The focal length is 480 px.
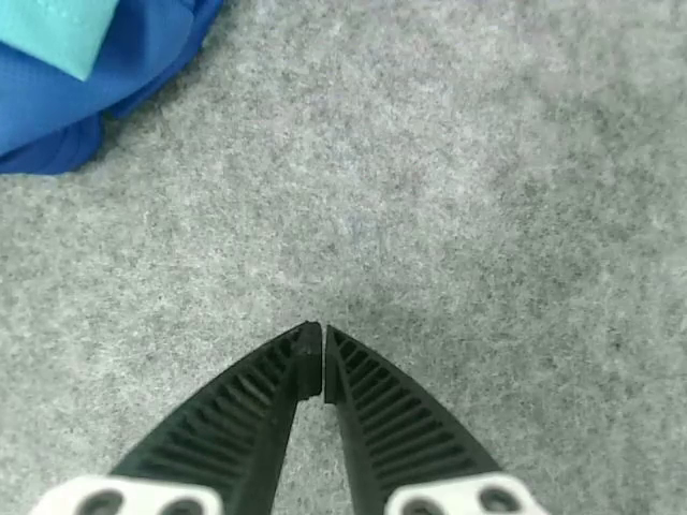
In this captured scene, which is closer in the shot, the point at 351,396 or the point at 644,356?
the point at 351,396

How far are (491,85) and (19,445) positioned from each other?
0.555 ft

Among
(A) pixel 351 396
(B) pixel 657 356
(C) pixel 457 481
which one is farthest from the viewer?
(B) pixel 657 356

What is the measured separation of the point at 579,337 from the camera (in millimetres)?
137

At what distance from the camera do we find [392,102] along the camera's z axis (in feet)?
0.472

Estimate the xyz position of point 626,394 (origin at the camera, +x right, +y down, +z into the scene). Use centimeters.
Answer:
(7.6, 3.8, 13.5)

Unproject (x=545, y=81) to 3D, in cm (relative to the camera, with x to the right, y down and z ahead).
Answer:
(5.7, -5.3, 14.4)

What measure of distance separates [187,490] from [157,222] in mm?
89

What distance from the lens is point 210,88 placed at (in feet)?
0.473

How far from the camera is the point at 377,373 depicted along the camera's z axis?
0.109m

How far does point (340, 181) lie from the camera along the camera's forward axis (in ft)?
0.464

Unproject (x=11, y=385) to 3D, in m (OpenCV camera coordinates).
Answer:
(-0.096, 0.036, 0.135)

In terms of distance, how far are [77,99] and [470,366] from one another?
0.118 m

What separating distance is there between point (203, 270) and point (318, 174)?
0.142 feet

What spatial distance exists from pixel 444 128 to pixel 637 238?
6.4cm

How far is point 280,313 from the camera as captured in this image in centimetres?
13.8

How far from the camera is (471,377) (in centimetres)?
13.6

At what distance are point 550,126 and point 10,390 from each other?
6.76 inches

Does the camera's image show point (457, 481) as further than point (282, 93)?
No

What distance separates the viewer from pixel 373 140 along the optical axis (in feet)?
0.468

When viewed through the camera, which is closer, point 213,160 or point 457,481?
point 457,481

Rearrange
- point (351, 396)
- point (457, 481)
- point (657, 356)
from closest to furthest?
1. point (457, 481)
2. point (351, 396)
3. point (657, 356)

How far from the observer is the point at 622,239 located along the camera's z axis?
0.459ft
